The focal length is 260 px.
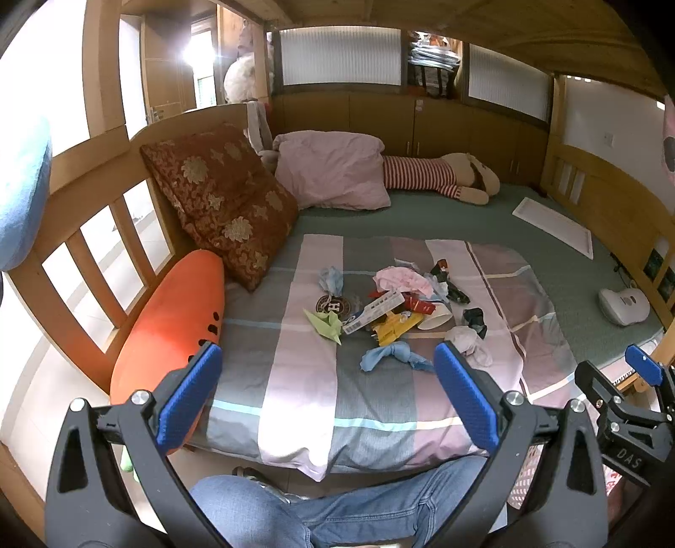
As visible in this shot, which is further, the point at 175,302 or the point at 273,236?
the point at 273,236

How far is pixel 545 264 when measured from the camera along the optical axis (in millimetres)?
706

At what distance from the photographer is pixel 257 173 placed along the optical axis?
0.77 m

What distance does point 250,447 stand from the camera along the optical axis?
0.37m

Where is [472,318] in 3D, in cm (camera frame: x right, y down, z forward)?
(31.6, 10.5, 49.3)

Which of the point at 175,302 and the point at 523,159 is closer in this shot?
the point at 175,302

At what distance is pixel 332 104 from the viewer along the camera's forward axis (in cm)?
127.2

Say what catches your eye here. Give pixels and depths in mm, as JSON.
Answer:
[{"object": "trash", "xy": [392, 304], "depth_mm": 500}, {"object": "yellow wrapper", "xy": [392, 331], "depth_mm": 493}, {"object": "crumpled white tissue", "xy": [468, 342], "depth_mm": 449}, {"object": "green folded paper", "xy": [327, 323], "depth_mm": 549}, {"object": "white paper cup", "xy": [437, 318], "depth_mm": 541}, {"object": "striped blanket", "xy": [304, 380], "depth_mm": 460}]

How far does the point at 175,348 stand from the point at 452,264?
74.6 centimetres

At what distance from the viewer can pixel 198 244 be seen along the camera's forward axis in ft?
2.06

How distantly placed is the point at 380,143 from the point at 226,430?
1.27m

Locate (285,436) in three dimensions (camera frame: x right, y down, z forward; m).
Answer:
(-0.071, 0.285, 0.374)

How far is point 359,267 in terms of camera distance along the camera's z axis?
0.73 m

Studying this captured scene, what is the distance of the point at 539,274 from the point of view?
26.13 inches

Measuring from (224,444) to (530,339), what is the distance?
2.344 feet

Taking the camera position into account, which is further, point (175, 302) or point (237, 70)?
point (237, 70)

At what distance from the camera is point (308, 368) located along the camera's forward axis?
481 millimetres

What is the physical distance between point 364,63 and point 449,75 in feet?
1.94
